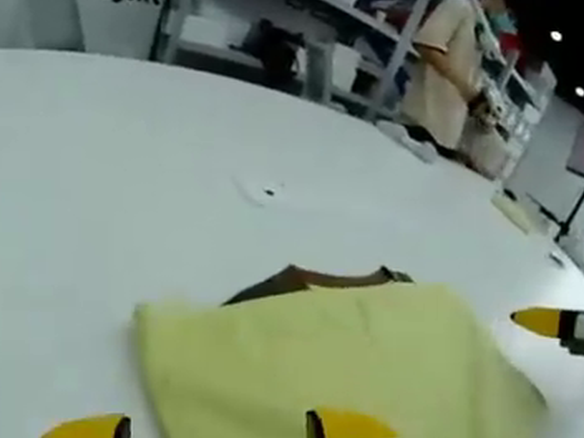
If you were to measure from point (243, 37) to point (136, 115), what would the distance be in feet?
6.58

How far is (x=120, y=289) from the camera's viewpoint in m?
0.19

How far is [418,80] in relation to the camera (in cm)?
145.2

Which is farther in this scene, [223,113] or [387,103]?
[387,103]

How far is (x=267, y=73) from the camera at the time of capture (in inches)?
77.03

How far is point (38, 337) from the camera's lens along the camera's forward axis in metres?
0.14

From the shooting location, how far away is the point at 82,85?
18.13 inches

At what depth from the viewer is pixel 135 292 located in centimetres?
19.5

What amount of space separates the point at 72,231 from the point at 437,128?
4.998 ft

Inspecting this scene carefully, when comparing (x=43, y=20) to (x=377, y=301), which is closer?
(x=377, y=301)

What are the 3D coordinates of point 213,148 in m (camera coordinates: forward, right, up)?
(0.423, -0.095, 0.088)

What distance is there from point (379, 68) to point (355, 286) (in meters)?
2.74

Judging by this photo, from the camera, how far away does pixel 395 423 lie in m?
0.19

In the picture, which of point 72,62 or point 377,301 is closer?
point 377,301

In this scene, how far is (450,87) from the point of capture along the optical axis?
1356 mm

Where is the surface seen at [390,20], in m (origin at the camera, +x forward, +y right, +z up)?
(2.353, 0.828, 1.530)

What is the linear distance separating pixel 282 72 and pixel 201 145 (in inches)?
68.91
